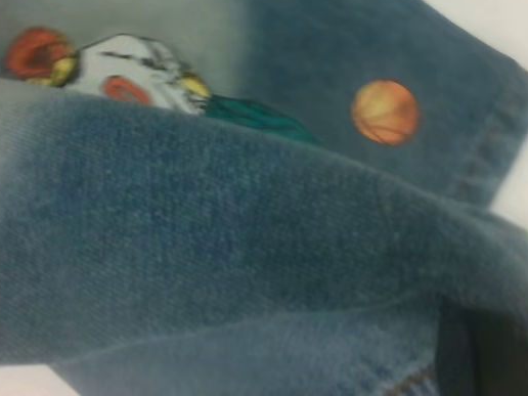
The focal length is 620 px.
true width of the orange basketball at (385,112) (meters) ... 0.031
